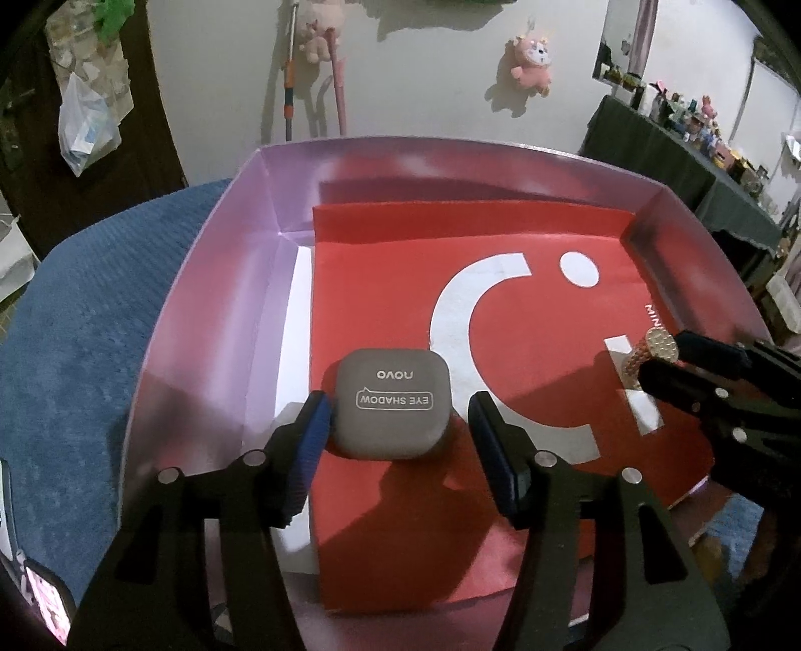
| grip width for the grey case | 4.7 centimetres |
